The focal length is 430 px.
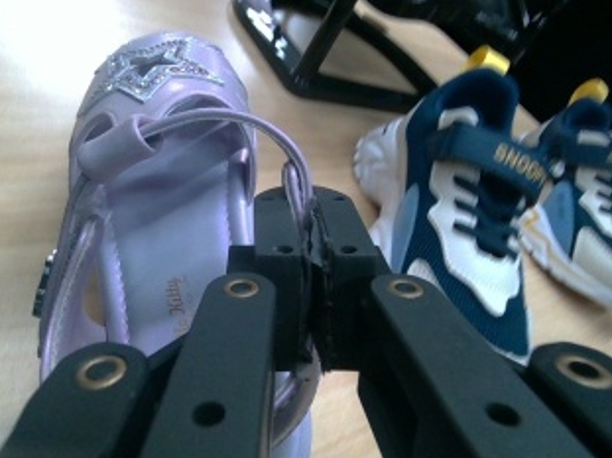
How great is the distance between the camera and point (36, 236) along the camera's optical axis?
164 mm

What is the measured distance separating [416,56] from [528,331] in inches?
20.64

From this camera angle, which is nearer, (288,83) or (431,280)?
(431,280)

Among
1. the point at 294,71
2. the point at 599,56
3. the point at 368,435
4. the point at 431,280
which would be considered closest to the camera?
the point at 368,435

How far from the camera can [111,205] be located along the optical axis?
11.1 centimetres

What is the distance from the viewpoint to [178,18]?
34.4 cm

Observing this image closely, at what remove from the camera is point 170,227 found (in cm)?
12.0

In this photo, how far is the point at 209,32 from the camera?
0.355 metres

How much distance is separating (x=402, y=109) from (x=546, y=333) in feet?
0.807

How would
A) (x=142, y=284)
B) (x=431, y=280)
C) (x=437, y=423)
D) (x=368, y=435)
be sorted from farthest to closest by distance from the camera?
(x=431, y=280), (x=368, y=435), (x=142, y=284), (x=437, y=423)

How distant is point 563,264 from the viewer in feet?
1.190

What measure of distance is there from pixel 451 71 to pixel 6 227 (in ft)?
2.179

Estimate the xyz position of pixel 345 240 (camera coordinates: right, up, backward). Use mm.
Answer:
(8, -2, -89)

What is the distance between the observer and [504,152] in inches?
8.82

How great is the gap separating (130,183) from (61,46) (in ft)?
0.637

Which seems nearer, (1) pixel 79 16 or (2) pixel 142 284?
(2) pixel 142 284

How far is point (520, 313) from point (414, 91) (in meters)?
0.372

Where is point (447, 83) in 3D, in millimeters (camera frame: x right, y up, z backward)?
(89, 93, -280)

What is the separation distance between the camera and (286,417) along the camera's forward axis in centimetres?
9.4

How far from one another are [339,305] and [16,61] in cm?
23.8

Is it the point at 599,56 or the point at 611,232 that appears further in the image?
the point at 599,56

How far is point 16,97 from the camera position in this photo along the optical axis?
0.204 metres

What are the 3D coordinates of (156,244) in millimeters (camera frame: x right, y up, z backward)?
(-42, -4, -116)
